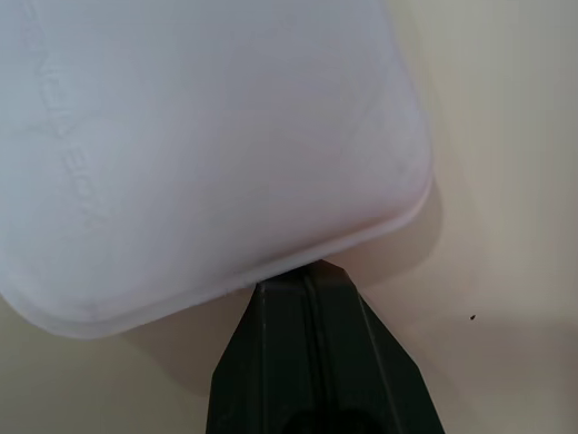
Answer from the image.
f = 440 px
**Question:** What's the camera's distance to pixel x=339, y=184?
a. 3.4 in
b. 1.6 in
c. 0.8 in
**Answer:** a

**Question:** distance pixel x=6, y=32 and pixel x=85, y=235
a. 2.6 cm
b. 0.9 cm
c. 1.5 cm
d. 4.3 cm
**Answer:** d

